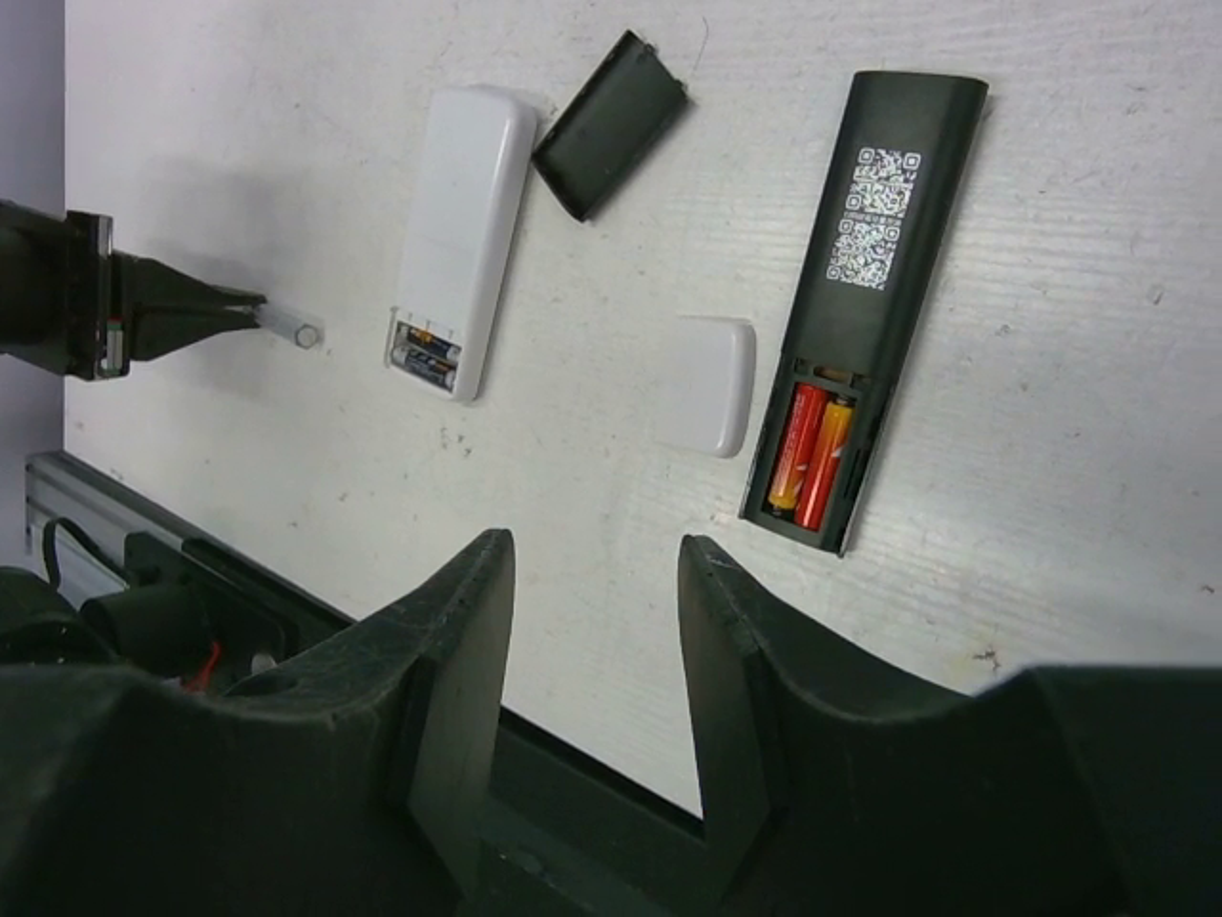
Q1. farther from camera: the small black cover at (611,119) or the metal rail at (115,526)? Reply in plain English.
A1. Ranking the small black cover at (611,119) and the metal rail at (115,526) by depth, the farther comes out as the metal rail.

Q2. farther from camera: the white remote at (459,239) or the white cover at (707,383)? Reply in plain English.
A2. Ranking the white remote at (459,239) and the white cover at (707,383) by depth, the farther comes out as the white remote.

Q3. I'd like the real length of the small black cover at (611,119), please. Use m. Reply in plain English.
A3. The object referred to as the small black cover at (611,119) is roughly 0.064 metres long.

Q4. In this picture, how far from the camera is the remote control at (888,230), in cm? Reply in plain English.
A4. The camera is separated from the remote control at (888,230) by 22.5 centimetres.

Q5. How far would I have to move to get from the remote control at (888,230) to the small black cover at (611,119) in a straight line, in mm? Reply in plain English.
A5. In the real scene, the remote control at (888,230) and the small black cover at (611,119) are separated by 121 millimetres, point to point.

